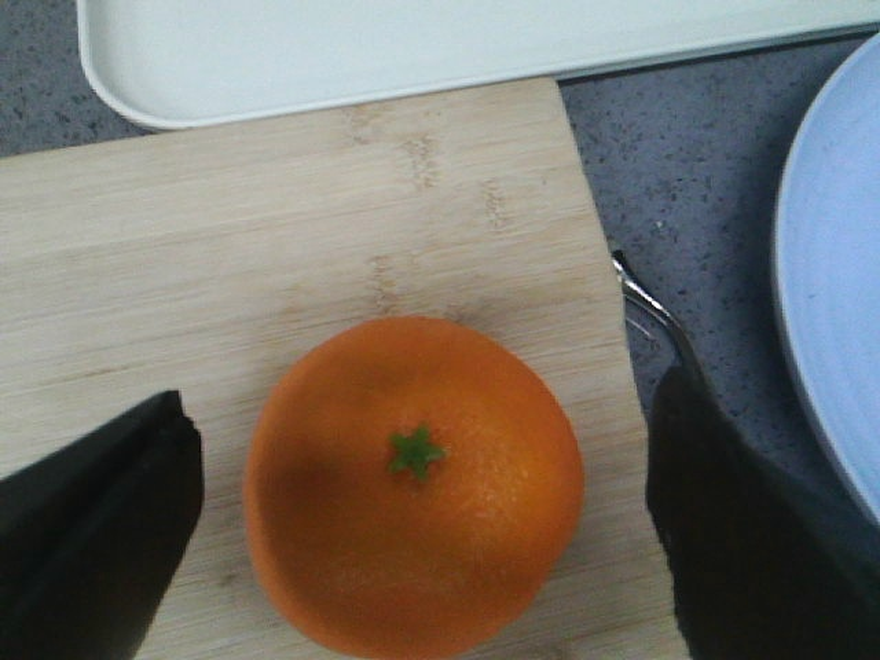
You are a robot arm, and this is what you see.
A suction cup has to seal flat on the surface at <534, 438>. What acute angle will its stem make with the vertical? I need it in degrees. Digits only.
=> 36
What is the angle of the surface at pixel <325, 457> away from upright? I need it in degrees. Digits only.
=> 70
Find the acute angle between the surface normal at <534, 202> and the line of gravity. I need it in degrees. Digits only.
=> 1
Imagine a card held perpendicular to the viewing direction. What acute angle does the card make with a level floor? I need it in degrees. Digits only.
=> 15
